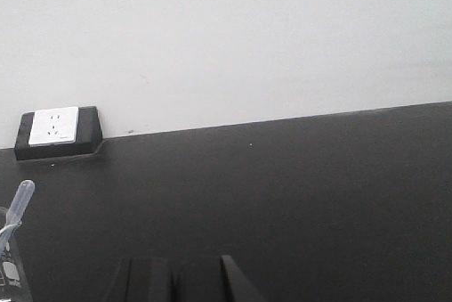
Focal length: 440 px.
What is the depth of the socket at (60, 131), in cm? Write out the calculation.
Real size ≈ 15.2 cm
Endpoints: (17, 136), (100, 128)
Apparent size = √((100 - 17)² + (136 - 128)²) = 83 px
Depth = focal length · real size / apparent size = 440 · 15.2 / 83 = 80.6 cm
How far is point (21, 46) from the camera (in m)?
0.819
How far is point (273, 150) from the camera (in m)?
0.702
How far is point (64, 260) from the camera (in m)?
0.469
